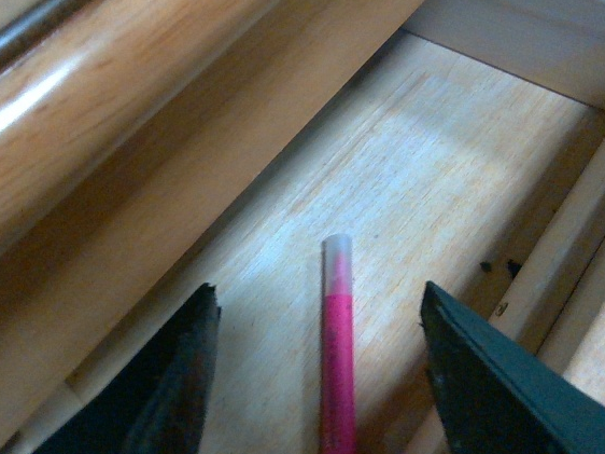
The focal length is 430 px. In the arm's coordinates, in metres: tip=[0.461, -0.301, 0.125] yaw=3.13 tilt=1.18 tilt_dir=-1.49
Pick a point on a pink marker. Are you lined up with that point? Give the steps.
Pink marker: at (337, 362)
Spot straight below the gripper: (346, 418)
Offset right in the image ≈ -0.001 m
Offset up in the image ≈ 0.026 m
Image right, in the arm's axes = (cos(yaw), sin(yaw)) = (cos(3.13), sin(3.13)) = (-1.000, 0.012)
Image up, in the arm's axes = (-sin(yaw), cos(yaw)) = (-0.012, -1.000)
Move = offset right × image right + offset up × image up = -0.001 × (-1.000, 0.012) + 0.026 × (-0.012, -1.000) = (0.001, -0.026) m
Target = tip + move = (0.461, -0.301) + (0.001, -0.026) = (0.462, -0.327) m
Distance to move = √(0.001² + (-0.026)²) = 0.026 m
Lined up (within 0.02 m)? 0.026 ≥ 0.02, so no
